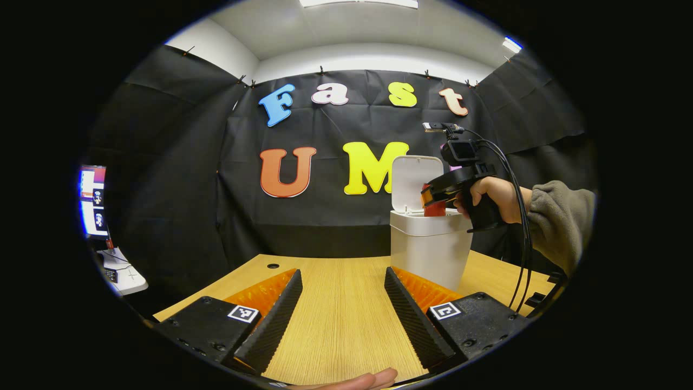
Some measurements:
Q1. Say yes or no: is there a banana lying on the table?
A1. No, there isn't.

Q2. I need to know which of the can at x=435, y=209 and point x=217, y=98 is farther from the camera. Reply in plain English.
A2. Of the can at x=435, y=209 and point x=217, y=98, the one sitting further away is point x=217, y=98.

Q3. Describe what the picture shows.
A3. A fisheye view shows an open gripper over a wooden table, with a person's hand holding another gripper device by a white bin and colourful letters on a black backdrop.

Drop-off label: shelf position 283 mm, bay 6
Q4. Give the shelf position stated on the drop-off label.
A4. The shelf position is 283 mm.

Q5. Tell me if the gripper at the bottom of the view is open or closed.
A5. The gripper is open.

Q6. Tell me how far into the scene the wooden table at x=335, y=319 sits, measured from the camera. Answer in m. Round it. Reply in plain English.
A6. The camera's distance to the wooden table at x=335, y=319 comes out to 0.31m.

